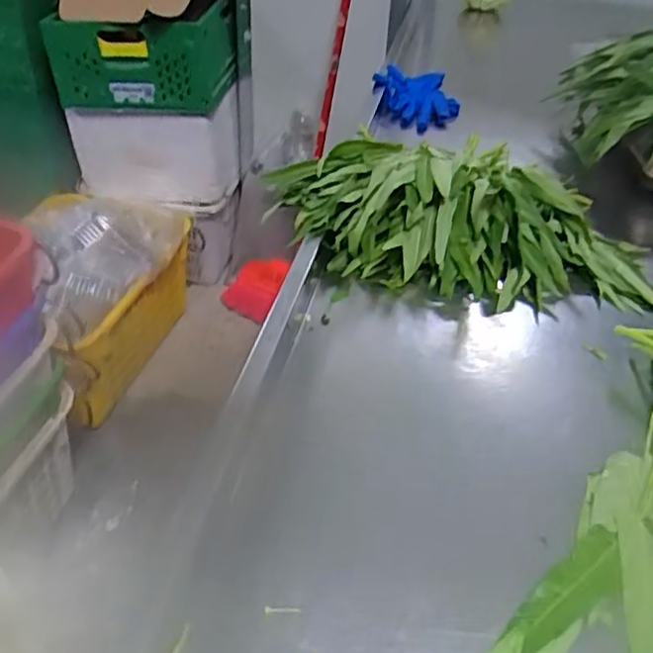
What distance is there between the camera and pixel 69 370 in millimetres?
1412

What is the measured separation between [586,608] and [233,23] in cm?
159.2

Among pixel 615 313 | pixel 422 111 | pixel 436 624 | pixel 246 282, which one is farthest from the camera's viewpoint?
pixel 246 282

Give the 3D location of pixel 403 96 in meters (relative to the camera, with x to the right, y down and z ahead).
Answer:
(0.129, -0.387, 1.167)

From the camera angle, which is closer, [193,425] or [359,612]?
[359,612]

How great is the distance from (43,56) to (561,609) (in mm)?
1705

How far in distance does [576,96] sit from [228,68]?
744mm

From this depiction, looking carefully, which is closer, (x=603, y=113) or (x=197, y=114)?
(x=603, y=113)

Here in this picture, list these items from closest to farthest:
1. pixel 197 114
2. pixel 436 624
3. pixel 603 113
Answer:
pixel 436 624 → pixel 603 113 → pixel 197 114

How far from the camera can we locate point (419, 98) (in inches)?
46.36

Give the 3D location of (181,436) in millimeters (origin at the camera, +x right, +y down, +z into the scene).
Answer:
(-356, 271, 1702)

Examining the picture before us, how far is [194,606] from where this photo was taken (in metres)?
0.511

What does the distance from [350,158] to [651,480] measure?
516 mm

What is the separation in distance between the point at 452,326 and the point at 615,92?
52.7cm

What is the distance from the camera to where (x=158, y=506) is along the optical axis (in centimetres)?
151.9

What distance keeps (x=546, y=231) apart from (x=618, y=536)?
1.343 ft

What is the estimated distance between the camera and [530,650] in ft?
1.563

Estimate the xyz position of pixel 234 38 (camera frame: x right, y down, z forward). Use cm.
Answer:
(-23.3, -73.6, 176.8)

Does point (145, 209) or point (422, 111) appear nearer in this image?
point (422, 111)

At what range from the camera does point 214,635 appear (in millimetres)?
489

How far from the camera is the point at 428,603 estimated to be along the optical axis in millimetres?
500

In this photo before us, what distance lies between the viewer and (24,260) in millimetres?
1177

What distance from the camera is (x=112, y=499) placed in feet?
5.006
